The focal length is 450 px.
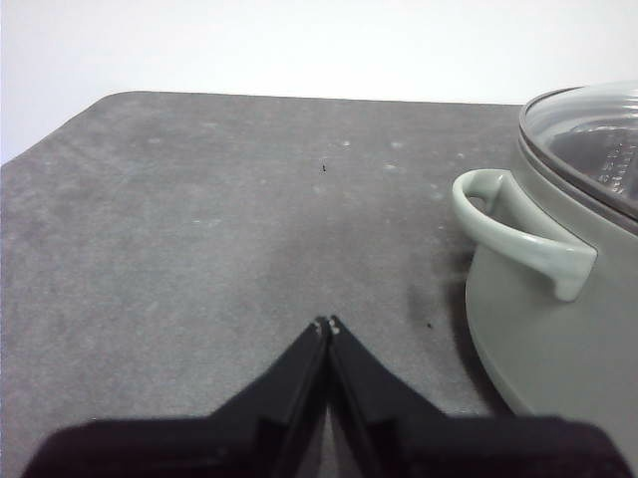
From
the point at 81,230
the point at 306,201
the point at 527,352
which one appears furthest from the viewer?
the point at 306,201

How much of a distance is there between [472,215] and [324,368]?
0.348 ft

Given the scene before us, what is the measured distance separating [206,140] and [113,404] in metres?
0.390

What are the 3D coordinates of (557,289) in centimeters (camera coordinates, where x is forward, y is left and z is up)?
(18.3, -9.3, -2.0)

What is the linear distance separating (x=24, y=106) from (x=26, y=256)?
1.725 ft

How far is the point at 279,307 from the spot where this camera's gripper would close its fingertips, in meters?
0.189

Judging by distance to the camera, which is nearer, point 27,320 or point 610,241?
point 610,241

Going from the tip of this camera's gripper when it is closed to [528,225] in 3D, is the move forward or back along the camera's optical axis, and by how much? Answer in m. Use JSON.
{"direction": "forward", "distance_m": 0.063}

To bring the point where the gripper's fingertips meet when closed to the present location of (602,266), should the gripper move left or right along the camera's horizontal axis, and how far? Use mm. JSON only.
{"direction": "right", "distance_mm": 103}

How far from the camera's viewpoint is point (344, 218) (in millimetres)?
423

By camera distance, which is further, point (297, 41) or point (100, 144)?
point (297, 41)

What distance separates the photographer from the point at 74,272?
1.119ft

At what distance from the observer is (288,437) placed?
0.247 ft

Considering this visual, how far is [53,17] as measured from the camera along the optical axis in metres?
0.679

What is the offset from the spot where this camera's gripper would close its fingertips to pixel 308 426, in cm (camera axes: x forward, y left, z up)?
(-3.7, 0.4, -1.3)

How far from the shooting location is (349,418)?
0.089 m

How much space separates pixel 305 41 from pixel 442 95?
0.779 ft

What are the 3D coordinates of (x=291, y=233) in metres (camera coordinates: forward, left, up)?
(0.398, 0.031, 0.005)

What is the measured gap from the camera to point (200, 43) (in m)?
0.700

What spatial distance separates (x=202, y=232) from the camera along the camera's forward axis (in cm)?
39.4

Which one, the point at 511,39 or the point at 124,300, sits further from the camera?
the point at 511,39

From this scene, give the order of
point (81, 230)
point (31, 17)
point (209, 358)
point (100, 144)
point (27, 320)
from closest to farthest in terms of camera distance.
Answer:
point (209, 358), point (27, 320), point (81, 230), point (100, 144), point (31, 17)

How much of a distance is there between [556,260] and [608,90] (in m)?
0.181

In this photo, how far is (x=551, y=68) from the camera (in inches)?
28.66

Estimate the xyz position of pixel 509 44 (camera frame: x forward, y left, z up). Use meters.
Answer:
(0.709, -0.285, 0.305)

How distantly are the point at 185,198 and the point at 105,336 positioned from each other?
185 millimetres

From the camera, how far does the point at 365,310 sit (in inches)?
12.51
